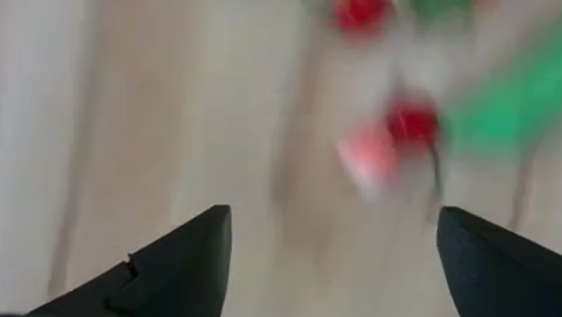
How far apart, point to point, are the point at (459, 173) and the point at (284, 220) (cm)? A rough figure will do. Digits only.
9
How far into the scene is the point at (459, 173), counting from the camera (cm)? A rough figure will do. Digits only.
21
How far is the point at (169, 25) away from the point at (99, 45) (cm)? A rough figure will do. Digits only.
3
Looking at this photo, what's the depth of the point at (284, 220) (cm)? A rough figure will do. Digits only.
21
